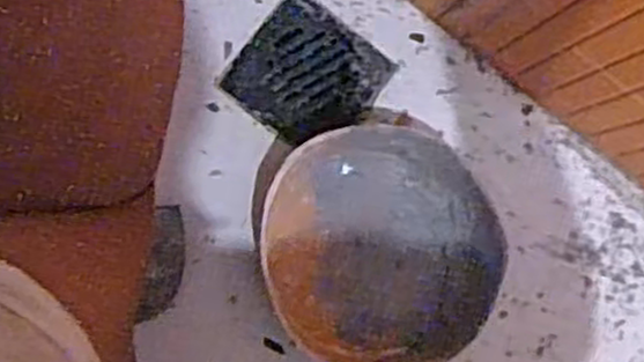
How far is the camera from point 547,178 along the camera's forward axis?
2.515 ft

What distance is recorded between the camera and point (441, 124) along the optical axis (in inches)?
29.71

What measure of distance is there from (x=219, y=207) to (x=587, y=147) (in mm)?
319

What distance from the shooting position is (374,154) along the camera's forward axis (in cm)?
71.5

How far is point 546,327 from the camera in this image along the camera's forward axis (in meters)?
0.752

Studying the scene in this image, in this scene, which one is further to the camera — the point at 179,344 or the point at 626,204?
the point at 626,204

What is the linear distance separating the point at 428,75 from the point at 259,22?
149mm

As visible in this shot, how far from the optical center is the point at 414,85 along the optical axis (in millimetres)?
753

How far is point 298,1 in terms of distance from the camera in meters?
0.744

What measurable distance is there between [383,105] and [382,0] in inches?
3.47

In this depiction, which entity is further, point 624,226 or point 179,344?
point 624,226

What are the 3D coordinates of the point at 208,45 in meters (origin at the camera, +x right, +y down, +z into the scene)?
(-0.094, -0.113, 0.726)

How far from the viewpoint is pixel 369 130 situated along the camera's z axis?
0.709 meters

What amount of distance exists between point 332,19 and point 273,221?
0.181 metres

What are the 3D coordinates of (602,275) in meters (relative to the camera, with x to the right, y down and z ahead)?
(0.235, 0.080, 0.762)

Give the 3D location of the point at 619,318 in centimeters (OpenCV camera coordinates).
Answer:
(24.8, 11.6, 76.2)

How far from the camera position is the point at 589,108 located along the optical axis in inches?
28.21

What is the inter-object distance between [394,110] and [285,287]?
0.177 meters

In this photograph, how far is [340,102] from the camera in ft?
2.443

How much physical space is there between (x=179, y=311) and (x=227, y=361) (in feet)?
0.185
